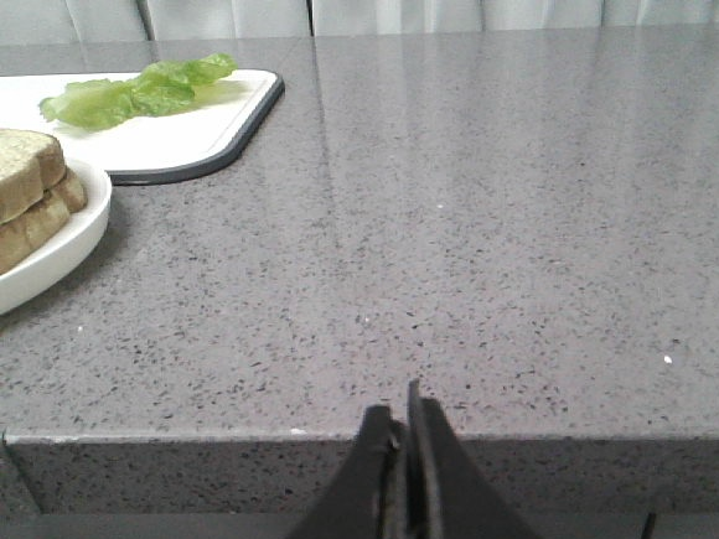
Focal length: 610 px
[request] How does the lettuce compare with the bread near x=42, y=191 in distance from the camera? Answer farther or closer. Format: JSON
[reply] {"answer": "farther"}
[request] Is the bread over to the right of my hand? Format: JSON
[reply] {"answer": false}
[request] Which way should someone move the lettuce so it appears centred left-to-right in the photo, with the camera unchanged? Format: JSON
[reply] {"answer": "right"}
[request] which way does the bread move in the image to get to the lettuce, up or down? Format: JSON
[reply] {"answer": "up"}
